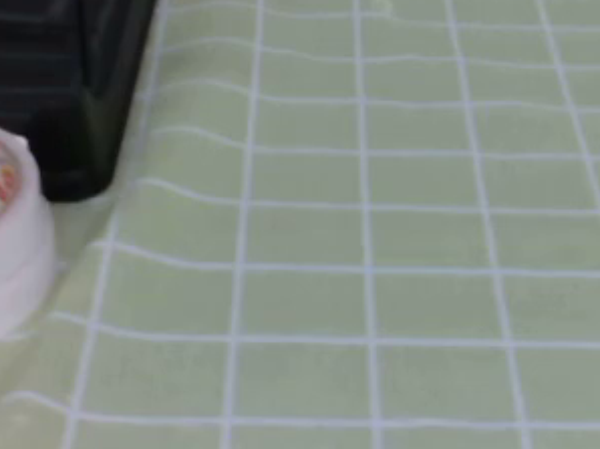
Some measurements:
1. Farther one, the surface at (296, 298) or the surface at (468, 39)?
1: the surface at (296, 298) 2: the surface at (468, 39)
2
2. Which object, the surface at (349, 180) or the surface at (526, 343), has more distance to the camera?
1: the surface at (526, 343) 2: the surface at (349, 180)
2
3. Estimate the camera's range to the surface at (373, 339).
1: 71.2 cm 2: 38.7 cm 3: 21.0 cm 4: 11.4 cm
2
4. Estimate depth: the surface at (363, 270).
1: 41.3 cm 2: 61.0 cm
1
